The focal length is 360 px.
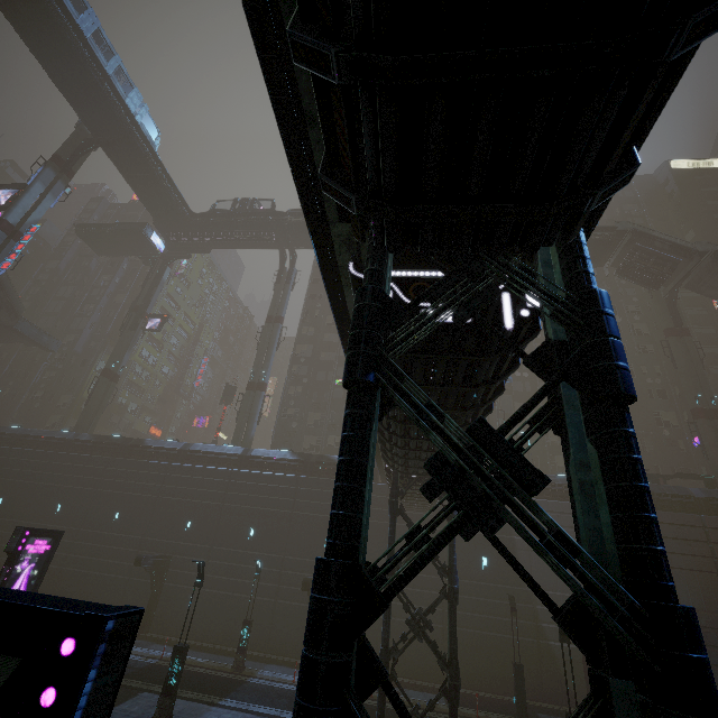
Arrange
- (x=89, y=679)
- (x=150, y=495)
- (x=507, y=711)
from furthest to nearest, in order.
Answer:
(x=150, y=495) > (x=507, y=711) > (x=89, y=679)

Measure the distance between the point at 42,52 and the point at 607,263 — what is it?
58456mm

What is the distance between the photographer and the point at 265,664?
73.9 feet

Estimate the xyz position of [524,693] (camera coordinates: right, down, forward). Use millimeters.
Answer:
(8664, 17534, 18797)

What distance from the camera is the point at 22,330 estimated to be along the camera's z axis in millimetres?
43562

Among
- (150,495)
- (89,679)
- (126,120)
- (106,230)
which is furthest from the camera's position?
(106,230)

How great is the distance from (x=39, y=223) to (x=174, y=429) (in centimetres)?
4750

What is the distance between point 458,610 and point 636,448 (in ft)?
90.1

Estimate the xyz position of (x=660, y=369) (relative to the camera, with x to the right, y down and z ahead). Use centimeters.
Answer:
(3597, 127, 4288)

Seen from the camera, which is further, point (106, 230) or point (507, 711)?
point (106, 230)

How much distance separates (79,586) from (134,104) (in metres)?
44.0

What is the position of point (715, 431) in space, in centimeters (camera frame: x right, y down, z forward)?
(3249, 660, 3275)

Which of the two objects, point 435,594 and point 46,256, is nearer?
point 435,594

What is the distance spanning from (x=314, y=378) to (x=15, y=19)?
4142 centimetres

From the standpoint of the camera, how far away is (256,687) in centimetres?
1891

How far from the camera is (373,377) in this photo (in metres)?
3.92

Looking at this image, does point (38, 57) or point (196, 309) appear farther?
point (196, 309)

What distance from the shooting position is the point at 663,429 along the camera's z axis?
3953cm

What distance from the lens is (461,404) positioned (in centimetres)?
874

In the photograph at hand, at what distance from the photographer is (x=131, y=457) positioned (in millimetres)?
33406

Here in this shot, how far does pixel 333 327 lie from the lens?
168ft

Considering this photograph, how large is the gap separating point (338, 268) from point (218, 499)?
1123 inches

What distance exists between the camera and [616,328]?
3857 mm
